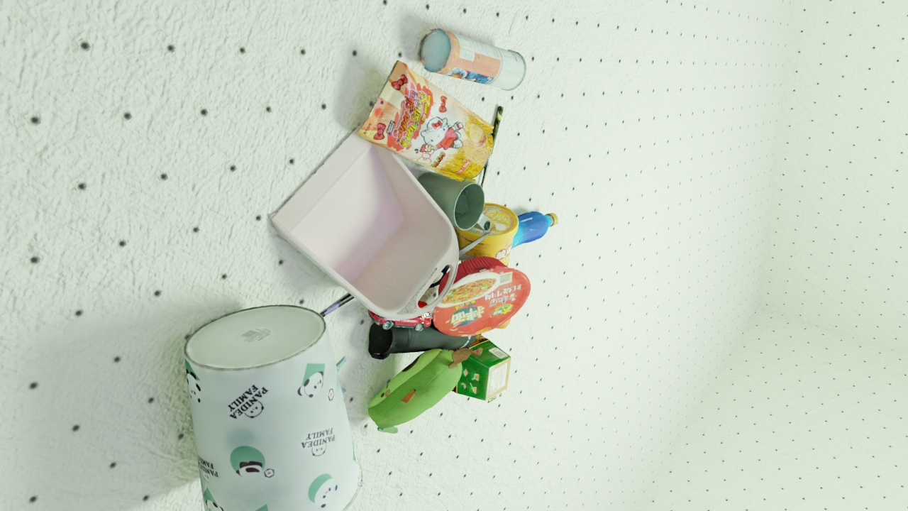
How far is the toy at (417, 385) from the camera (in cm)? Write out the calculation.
Edges: (378, 430), (480, 348)
Physical size across the line of sight ~ 23.9 cm
Apparent size = sqrt((480 - 378)**2 + (430 - 348)**2) = 131 px
Focal length ~ 650 px
Depth = focal length * physical size / apparent size = 650 * 23.9 / 131 = 118.6 cm
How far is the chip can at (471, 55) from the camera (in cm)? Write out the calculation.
Edges: (419, 44), (524, 77)
Physical size across the line of sight ~ 18.7 cm
Apparent size = sqrt((524 - 419)**2 + (77 - 44)**2) = 110 px
Depth = focal length * physical size / apparent size = 650 * 18.7 / 110 = 110.5 cm
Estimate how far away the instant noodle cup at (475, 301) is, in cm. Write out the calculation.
Edges: (499, 260), (456, 336)
Physical size across the line of sight ~ 16.2 cm
Apparent size = sqrt((499 - 456)**2 + (336 - 260)**2) = 87 px
Depth = focal length * physical size / apparent size = 650 * 16.2 / 87 = 121.0 cm
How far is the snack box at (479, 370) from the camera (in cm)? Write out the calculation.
Edges: (490, 340), (472, 398)
Physical size across the line of sight ~ 12.7 cm
Apparent size = sqrt((490 - 472)**2 + (398 - 340)**2) = 61 px
Depth = focal length * physical size / apparent size = 650 * 12.7 / 61 = 135.3 cm
